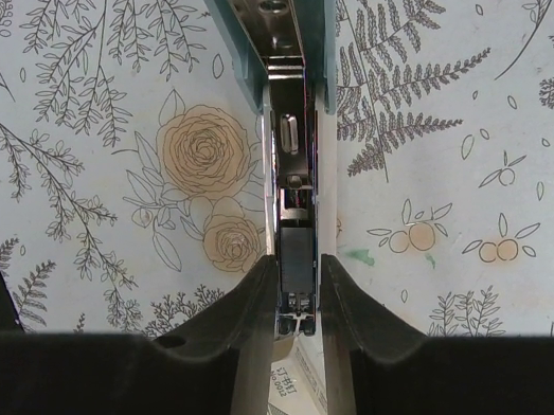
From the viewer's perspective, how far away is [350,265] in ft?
0.59

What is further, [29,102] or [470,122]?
[29,102]

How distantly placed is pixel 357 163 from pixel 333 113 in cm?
3.2

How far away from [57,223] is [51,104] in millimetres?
53

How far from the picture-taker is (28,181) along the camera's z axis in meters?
0.19

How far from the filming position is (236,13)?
94 mm

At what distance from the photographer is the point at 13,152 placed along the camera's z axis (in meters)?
0.19

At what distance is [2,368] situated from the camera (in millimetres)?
33

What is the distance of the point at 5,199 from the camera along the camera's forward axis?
19.6cm

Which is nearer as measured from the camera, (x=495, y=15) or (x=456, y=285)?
(x=495, y=15)

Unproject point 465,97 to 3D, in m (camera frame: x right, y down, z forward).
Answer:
(0.074, -0.043, 0.159)

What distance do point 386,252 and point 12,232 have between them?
6.76 inches

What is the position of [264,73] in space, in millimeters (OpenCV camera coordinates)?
(-4, -41, 129)

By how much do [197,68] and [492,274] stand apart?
0.496ft

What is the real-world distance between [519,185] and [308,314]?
0.10 m

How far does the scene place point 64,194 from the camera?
0.19 meters

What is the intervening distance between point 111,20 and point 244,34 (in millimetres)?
91

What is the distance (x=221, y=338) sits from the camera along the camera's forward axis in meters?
0.08

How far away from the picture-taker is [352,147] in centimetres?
16.9

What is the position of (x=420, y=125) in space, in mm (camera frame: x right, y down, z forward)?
(57, -33, 163)

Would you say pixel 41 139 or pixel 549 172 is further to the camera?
pixel 41 139

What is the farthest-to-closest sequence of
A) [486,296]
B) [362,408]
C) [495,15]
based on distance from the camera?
[486,296] > [495,15] > [362,408]

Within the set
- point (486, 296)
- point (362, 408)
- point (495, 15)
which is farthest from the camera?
point (486, 296)
